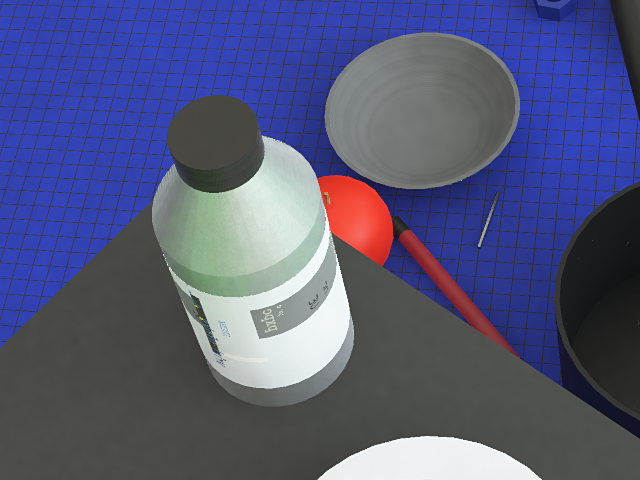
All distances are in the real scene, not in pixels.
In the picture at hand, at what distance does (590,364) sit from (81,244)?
34.0 centimetres

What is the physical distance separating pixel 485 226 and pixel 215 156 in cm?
54.2

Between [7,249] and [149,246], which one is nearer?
[149,246]

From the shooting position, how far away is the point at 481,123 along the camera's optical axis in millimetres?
1102

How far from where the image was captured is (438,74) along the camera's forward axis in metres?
1.12

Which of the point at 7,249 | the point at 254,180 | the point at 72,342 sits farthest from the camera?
the point at 7,249

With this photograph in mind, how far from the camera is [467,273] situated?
1048mm

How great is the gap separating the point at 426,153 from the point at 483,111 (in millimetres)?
48

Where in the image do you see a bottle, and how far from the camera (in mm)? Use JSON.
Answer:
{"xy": [252, 255], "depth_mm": 559}

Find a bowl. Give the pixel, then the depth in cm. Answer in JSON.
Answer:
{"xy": [422, 110], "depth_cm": 111.6}

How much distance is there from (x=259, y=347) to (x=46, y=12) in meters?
0.67

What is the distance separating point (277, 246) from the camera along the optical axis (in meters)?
0.56

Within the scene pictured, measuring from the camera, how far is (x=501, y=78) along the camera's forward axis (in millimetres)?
1097

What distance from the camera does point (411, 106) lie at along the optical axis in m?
1.12

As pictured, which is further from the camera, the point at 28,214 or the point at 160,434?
the point at 28,214

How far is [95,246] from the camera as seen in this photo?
3.604 feet

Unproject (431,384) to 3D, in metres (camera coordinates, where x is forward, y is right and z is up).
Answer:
(0.636, 0.042, -0.055)

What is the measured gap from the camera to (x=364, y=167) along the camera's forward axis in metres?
1.08

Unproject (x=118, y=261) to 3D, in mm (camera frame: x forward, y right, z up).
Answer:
(687, -82, -9)
